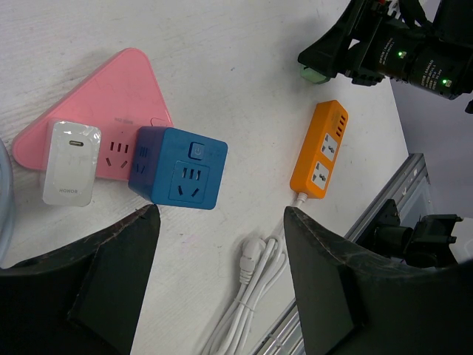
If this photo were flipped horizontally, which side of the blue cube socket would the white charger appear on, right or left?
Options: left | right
right
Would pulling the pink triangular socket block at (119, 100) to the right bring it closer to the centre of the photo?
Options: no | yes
yes
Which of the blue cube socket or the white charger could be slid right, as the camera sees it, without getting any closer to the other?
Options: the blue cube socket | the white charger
the blue cube socket
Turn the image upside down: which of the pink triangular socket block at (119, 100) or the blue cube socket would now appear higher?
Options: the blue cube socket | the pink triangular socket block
the blue cube socket
